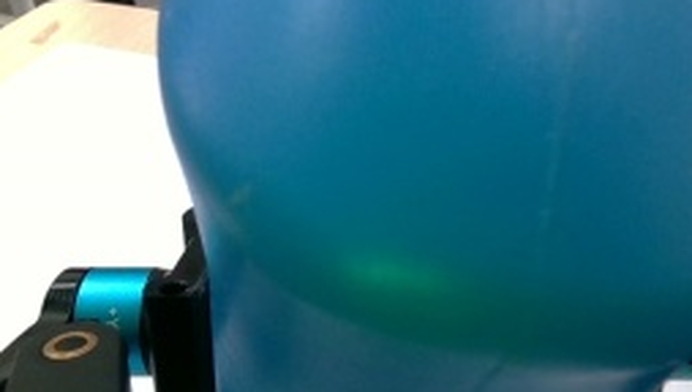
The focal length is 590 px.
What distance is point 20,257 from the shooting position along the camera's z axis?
10.82 inches

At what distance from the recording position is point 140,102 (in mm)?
395

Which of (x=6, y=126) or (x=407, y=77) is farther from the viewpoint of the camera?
(x=6, y=126)

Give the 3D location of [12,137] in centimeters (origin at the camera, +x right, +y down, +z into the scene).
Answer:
(-20.2, -3.5, 35.4)

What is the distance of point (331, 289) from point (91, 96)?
1.294ft

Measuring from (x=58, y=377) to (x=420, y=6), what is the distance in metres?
0.055

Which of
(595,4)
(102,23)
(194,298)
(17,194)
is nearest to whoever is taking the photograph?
(595,4)

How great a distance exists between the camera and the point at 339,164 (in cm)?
4.5

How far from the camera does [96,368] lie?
0.219 feet

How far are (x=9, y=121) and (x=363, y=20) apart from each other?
389 mm

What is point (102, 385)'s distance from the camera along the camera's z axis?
64mm

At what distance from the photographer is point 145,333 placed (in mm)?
88

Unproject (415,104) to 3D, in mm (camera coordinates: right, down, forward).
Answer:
(5, -7, 44)

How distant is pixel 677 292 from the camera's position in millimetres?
45

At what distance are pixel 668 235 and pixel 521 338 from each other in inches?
0.53

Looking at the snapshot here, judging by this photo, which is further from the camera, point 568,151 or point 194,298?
point 194,298

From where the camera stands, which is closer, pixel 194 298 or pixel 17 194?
pixel 194 298

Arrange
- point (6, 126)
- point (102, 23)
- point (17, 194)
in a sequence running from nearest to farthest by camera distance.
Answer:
point (17, 194) < point (6, 126) < point (102, 23)

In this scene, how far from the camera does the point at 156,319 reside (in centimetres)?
8.7

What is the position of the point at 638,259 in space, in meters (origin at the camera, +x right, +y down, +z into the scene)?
(0.022, 0.005, 0.045)

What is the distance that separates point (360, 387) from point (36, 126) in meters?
0.370

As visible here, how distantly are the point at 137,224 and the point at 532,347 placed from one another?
0.278m

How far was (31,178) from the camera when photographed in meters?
0.323
